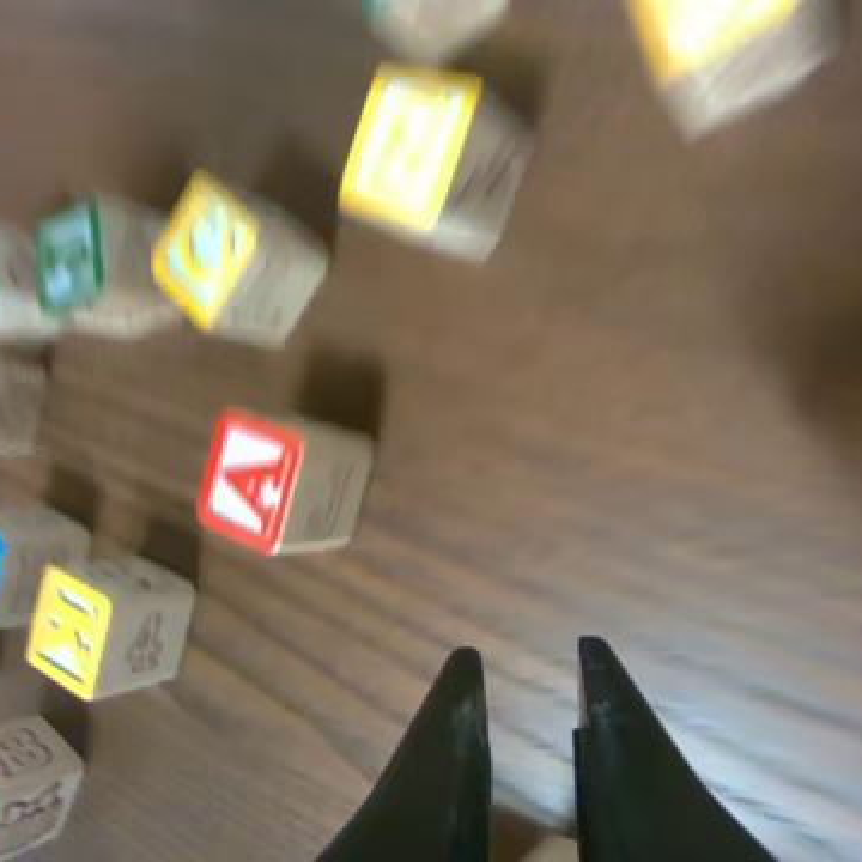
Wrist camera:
Q: would 300 mm of forward travel leave the gripper short of the yellow block at (422,104)
A: No
Q: Would moving the gripper 86 mm in its pointing direction leave it still before the blue-printed cube at (1,542)?
A: Yes
Q: In the gripper's own frame, what's the up/down move from the current aim to the yellow block at (422,104)? Measure in mm.
A: Go 65 mm up.
Q: What's the along-axis gap between the gripper tips and the yellow-faced cube at (113,602)? Measure in mm.
A: Estimated 102 mm.
